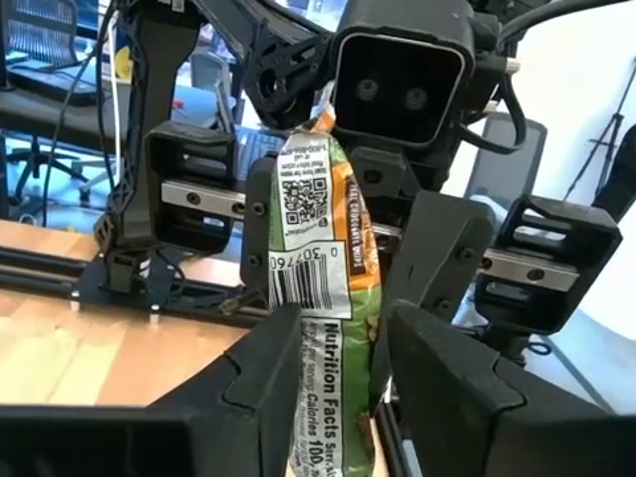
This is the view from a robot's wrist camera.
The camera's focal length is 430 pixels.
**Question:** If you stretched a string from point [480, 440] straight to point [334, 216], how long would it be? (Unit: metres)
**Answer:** Roughly 0.050 m.

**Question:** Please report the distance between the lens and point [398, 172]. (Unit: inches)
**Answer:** Roughly 6.8 in.

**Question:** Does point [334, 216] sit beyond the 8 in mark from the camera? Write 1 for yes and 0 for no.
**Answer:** 0

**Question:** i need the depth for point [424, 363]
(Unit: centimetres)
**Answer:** Roughly 8.0 cm.

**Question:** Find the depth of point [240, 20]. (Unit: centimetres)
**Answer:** Roughly 33.2 cm.

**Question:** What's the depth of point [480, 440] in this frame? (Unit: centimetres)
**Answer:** Roughly 6.1 cm.

